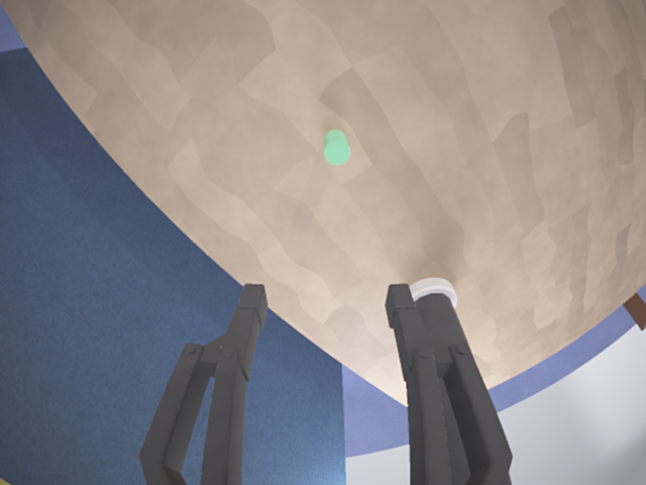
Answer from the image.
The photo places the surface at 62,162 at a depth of 17.0 inches.
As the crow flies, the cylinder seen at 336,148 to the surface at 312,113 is 2.3 inches.
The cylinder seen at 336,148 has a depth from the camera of 9.1 inches.
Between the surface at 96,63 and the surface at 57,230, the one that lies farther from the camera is the surface at 57,230.
